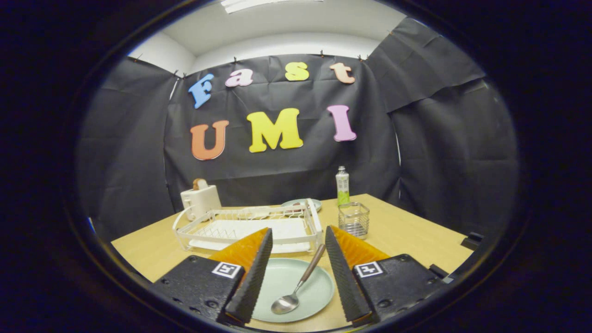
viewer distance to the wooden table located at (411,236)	27cm
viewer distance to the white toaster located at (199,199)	53cm
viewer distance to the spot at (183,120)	81cm
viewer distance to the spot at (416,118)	68cm
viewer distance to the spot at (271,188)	92cm
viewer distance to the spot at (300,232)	42cm
